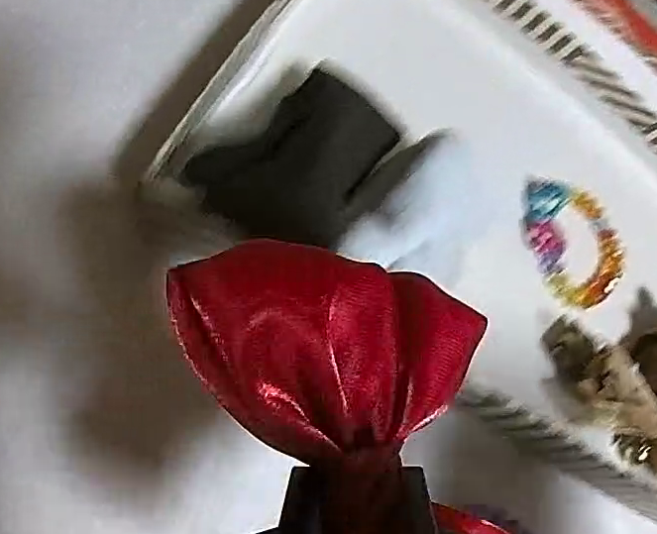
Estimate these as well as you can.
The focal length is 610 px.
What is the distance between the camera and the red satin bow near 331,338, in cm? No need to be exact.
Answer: 11
